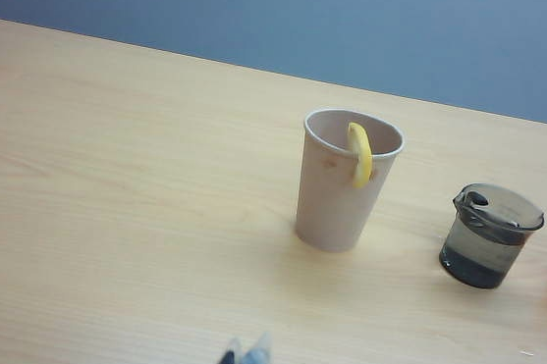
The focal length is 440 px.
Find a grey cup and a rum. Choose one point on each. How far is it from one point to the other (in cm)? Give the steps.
Grey cup: pixel (491, 235), depth ~ 31.8 cm
Rum: pixel (478, 254), depth ~ 32.9 cm
Difference across the image ~ 1.5 cm
Depth difference = 32.9 - 31.8 = 1.1 cm
Total distance = sqrt(difference across the image**2 + depth difference**2) = sqrt(1.5**2 + 1.1**2) = 1.9 cm
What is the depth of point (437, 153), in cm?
53.9
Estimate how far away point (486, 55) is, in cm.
65.6
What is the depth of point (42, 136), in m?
0.423
